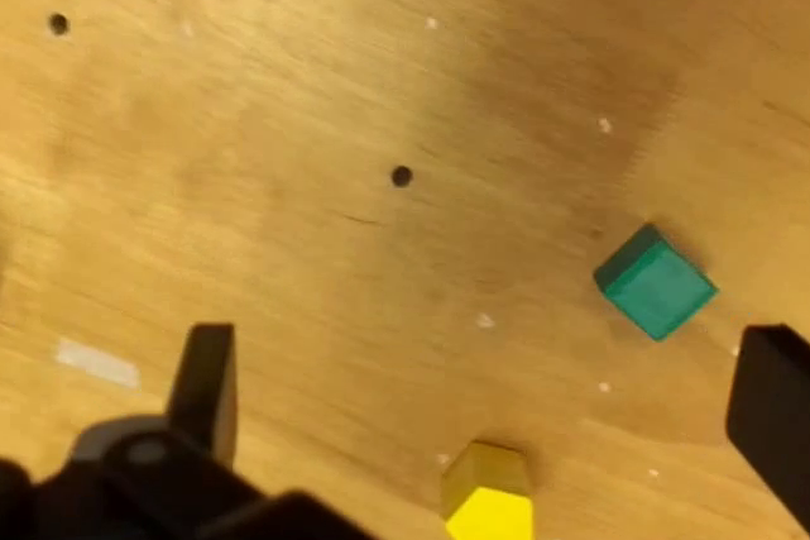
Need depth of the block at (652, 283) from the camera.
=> About 37.4 centimetres.
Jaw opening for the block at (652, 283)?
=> About 3.9 centimetres.
